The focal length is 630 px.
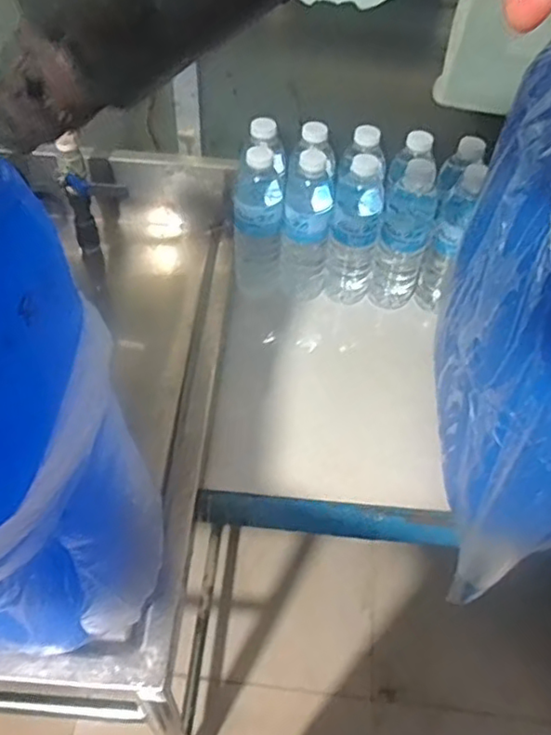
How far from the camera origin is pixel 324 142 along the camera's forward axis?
2.527 feet

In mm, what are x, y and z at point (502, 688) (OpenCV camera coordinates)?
(505, 715, 1383)

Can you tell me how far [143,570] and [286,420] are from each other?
30.2 centimetres

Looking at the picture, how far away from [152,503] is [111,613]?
0.301 feet

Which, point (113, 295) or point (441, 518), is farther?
point (113, 295)

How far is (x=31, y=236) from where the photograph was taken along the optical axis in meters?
0.33

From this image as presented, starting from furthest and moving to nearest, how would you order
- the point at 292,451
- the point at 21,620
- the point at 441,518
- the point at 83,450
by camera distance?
the point at 292,451 → the point at 441,518 → the point at 21,620 → the point at 83,450

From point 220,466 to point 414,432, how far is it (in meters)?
0.23

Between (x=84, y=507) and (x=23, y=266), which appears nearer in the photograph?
(x=23, y=266)

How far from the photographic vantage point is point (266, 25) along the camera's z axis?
74.2cm

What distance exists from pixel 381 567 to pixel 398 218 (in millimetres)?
922

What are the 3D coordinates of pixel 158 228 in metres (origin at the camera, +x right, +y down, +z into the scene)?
(-0.168, -0.200, 0.904)

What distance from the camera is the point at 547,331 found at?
446 millimetres

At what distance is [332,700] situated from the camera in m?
1.32

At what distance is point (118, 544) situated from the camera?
46.5cm

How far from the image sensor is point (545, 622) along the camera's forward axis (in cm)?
140.3

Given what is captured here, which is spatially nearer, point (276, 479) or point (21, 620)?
point (21, 620)

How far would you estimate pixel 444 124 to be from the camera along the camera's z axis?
2.450 feet

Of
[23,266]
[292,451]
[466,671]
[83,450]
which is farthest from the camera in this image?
[466,671]

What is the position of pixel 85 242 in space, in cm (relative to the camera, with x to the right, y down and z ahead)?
(-25.1, -16.6, 83.3)

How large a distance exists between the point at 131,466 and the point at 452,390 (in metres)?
0.33

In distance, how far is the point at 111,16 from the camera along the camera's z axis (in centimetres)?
18.6

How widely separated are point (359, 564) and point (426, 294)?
80.3cm
